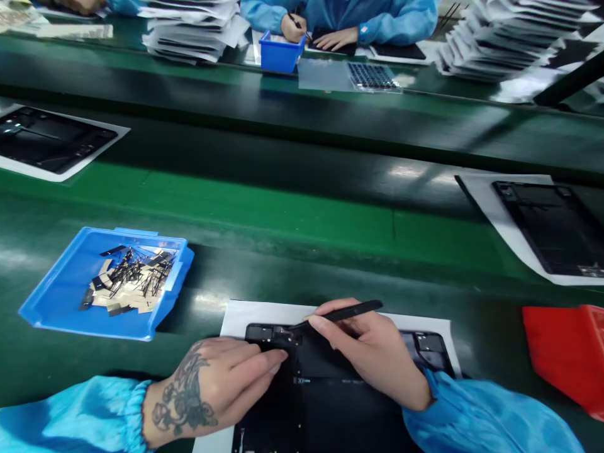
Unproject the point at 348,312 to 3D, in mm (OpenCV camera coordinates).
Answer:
(45, 116, 216)

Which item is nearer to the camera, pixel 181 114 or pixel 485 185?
pixel 181 114

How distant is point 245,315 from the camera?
240mm

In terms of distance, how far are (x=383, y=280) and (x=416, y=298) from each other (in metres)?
0.053

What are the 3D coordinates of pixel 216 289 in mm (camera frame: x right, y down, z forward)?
(-114, 111, 250)

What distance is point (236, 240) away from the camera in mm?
288

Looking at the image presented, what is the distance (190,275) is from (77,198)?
260mm

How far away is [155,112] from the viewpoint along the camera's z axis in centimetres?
37.2

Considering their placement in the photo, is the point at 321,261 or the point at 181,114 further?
the point at 181,114

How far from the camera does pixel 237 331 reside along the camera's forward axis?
0.228 m

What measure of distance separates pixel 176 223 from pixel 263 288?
0.605 feet

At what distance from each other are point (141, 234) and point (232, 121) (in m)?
0.372

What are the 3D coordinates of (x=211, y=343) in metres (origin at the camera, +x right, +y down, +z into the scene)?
(-0.092, 0.158, 0.190)

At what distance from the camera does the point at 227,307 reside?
0.788 feet

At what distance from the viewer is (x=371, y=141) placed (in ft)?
1.577

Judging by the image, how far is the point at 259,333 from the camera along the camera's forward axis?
9.14 inches

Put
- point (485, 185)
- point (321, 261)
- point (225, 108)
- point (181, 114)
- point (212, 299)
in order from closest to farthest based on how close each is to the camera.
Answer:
1. point (212, 299)
2. point (321, 261)
3. point (181, 114)
4. point (485, 185)
5. point (225, 108)

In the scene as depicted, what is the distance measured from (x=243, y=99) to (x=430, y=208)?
0.675 meters

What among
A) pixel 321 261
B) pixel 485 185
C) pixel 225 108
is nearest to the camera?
pixel 321 261

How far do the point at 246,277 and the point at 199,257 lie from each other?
78mm

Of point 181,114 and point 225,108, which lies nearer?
point 181,114

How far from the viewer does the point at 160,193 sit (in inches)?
12.10

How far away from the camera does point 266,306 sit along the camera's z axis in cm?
25.0
